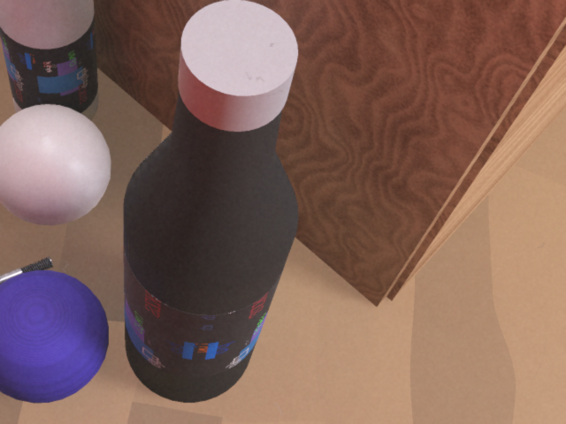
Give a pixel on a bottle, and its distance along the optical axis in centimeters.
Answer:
[211, 208], 28.5 centimeters

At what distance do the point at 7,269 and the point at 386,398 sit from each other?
189 millimetres

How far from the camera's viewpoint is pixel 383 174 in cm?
38.3

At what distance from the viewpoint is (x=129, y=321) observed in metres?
0.38

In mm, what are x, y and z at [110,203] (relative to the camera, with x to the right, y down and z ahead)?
(-86, -4, 472)

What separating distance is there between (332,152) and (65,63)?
131 millimetres

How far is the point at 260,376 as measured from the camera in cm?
44.3

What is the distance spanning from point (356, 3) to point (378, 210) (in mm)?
109

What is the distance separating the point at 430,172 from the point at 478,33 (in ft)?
0.26

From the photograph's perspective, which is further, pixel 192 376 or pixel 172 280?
pixel 192 376

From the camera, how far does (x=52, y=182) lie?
41.9cm

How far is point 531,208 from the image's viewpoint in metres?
0.51

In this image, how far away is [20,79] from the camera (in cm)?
44.5

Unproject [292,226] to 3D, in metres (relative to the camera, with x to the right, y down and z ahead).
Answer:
(0.003, 0.005, 0.319)

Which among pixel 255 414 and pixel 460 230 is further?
pixel 460 230

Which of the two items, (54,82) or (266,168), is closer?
(266,168)

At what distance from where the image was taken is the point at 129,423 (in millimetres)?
425

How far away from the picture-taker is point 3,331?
38.1cm
